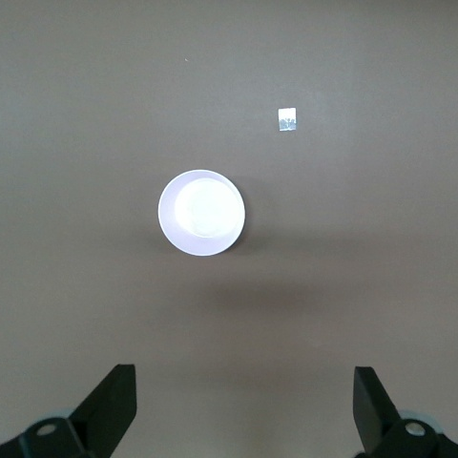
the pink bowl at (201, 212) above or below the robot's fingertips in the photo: Above
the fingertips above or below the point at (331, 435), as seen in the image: Above
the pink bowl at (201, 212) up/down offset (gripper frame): Up 0.06 m
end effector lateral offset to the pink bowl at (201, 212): Left 0.09 m
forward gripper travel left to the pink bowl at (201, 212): 0.39 m
